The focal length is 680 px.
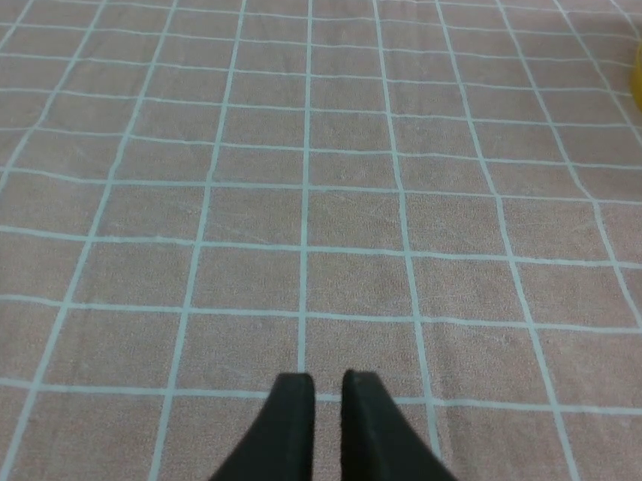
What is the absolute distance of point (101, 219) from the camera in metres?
0.317

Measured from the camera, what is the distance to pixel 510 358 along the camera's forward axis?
10.93 inches

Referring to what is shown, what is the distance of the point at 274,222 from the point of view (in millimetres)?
327

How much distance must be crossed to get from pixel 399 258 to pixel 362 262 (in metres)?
0.018

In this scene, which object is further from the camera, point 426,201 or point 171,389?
point 426,201

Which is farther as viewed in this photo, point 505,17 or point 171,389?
point 505,17

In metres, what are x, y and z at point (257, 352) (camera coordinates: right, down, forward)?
(-0.025, 0.044, 0.268)

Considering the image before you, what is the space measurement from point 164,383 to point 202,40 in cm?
27.8

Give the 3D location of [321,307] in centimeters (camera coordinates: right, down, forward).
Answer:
(0.0, 2.9, 28.8)

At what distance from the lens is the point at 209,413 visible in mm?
245

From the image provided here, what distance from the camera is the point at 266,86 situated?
1.378ft

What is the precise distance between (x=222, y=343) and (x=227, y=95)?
0.621 feet

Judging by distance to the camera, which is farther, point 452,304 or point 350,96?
point 350,96

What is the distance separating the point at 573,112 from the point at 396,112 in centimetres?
11.2

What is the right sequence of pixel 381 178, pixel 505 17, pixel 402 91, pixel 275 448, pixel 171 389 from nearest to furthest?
pixel 275 448 < pixel 171 389 < pixel 381 178 < pixel 402 91 < pixel 505 17

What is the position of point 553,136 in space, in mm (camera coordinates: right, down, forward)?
(137, -62, 406)

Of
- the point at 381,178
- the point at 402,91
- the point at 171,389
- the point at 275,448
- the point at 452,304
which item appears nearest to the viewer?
the point at 275,448

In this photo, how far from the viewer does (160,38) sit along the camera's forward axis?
453mm

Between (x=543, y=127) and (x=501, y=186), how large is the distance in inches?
2.78

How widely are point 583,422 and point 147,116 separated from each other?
0.892ft

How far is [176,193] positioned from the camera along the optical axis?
33.5cm

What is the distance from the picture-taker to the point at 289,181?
1.150 ft

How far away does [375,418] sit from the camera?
97 mm
